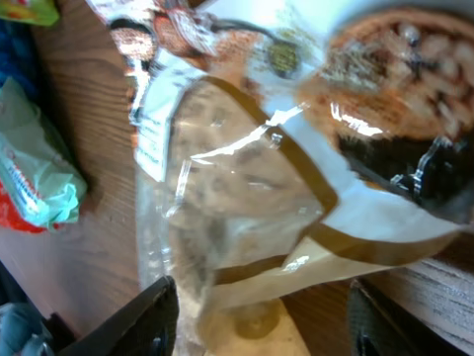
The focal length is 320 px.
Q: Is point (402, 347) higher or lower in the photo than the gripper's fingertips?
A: Lower
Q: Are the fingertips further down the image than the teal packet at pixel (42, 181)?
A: Yes
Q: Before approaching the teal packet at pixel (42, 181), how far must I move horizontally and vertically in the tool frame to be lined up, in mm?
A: Left 161 millimetres, then down 29 millimetres
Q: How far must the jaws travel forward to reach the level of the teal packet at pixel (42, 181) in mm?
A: Around 138 millimetres
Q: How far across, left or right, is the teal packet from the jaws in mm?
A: Left 161 millimetres
